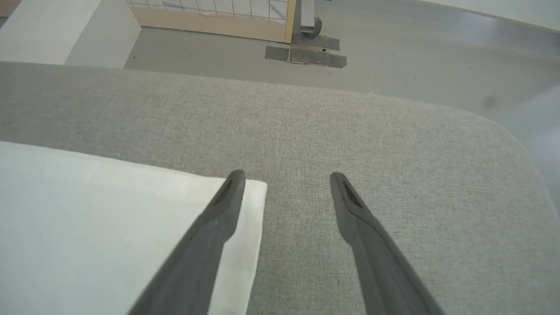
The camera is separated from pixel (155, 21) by 63 cm.
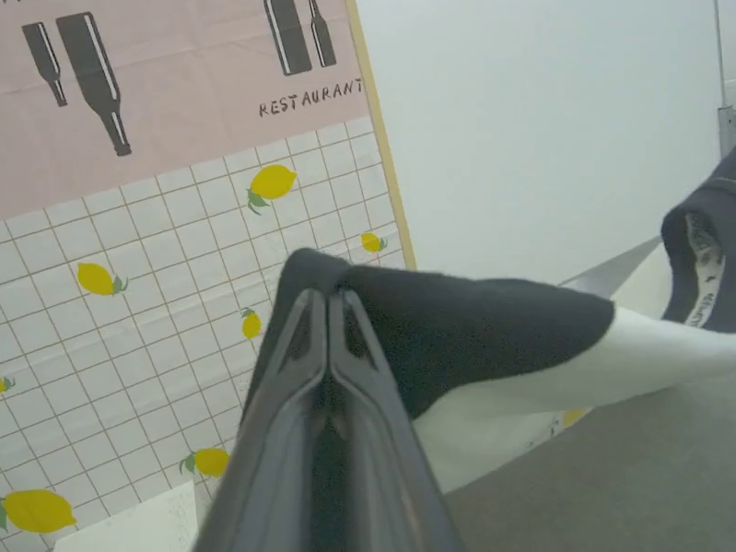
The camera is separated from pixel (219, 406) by 71 cm.
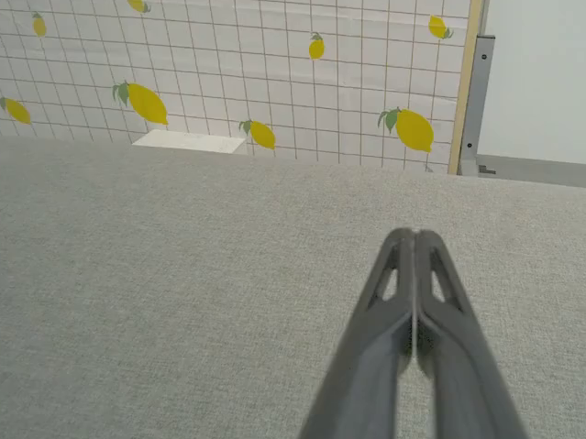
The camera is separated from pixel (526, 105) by 96 cm.
